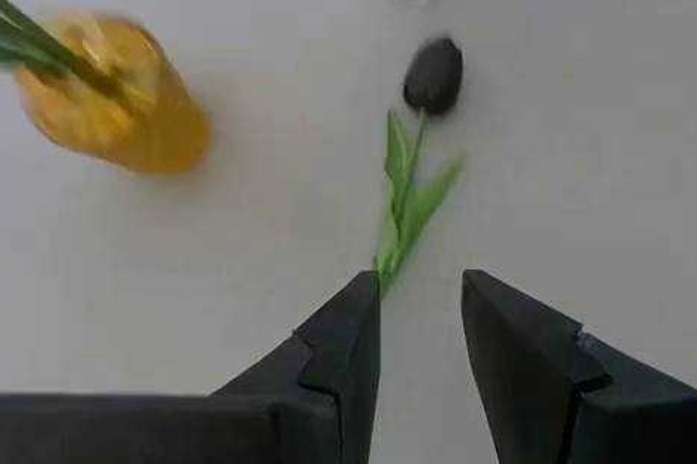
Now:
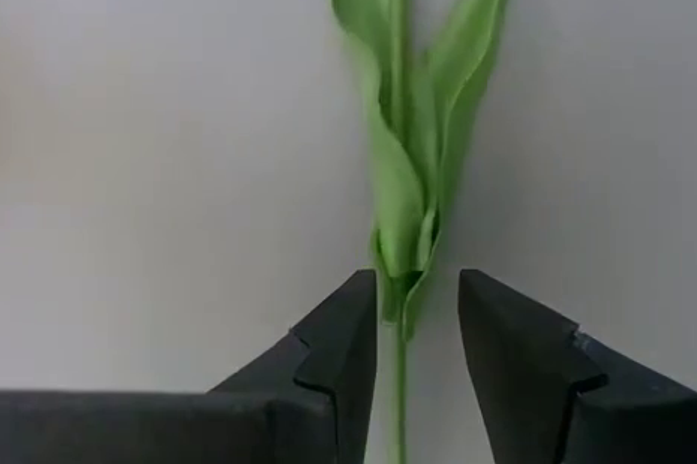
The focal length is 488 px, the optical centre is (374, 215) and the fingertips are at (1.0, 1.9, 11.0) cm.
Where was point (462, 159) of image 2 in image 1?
[415, 238]
